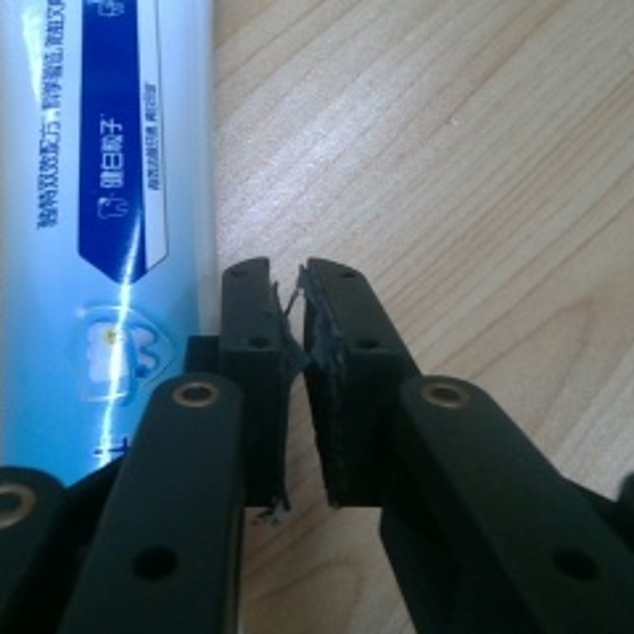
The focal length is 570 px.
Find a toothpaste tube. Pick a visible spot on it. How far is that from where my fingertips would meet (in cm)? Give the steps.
Where the fingertips would meet: pixel (302, 349), depth ≈ 11.2 cm
Toothpaste tube: pixel (104, 59), depth ≈ 10.6 cm
Forward = object depth − fingertip depth = 10.6 − 11.2 = -0.6 cm
Right of the fingertips ≈ -3.7 cm
Down from the fingertips ≈ -5.4 cm
Total distance = √(forward² + right² + down²) = √((-0.6)² + (-3.7)² + (-5.4)²) = 6.6 cm
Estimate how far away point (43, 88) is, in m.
0.104
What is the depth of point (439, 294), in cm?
13.0
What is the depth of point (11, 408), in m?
0.089
